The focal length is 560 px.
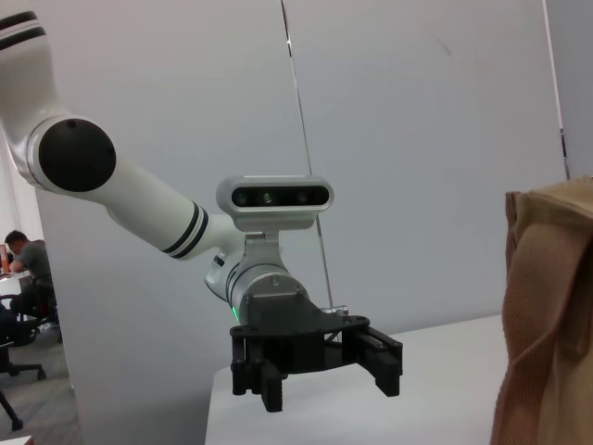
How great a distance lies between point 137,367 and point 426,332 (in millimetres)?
440

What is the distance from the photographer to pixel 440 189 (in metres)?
0.896

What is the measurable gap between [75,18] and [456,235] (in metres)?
0.661

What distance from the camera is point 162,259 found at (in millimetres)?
843

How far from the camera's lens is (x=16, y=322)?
3350 mm

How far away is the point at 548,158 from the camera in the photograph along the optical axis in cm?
91.3

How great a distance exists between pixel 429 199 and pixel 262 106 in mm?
301

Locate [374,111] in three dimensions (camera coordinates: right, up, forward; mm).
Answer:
(113, 175, 878)

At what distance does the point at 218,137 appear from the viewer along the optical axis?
2.805 feet

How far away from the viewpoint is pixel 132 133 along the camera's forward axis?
0.840 meters

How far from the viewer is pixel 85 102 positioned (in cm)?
82.8

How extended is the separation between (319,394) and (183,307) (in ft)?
0.921

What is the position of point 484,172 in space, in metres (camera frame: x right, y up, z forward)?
(0.290, 0.082, 0.902)

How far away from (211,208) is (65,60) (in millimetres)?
297

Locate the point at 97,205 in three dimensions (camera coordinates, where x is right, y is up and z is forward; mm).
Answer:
(-300, 27, 827)

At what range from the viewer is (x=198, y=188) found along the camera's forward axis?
856mm

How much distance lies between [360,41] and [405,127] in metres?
0.149

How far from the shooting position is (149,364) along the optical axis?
84.8cm
